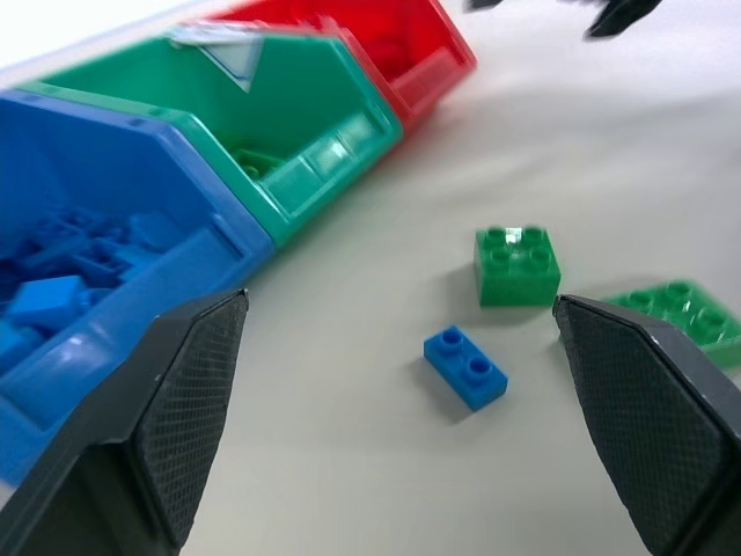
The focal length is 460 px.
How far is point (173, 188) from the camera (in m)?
0.194
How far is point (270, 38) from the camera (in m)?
0.277
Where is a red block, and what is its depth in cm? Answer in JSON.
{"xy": [408, 45], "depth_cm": 36.3}
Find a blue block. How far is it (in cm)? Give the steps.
Pixel: (469, 371)
Endpoints: (437, 335), (494, 399)
Apparent span = √((494 − 437)² + (399 − 335)²) = 86 px
Actual span ≈ 3.1 cm
Depth = focal length × actual span ÷ apparent span = 460 × 3.1 ÷ 86 = 16.6 cm
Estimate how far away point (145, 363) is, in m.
0.066
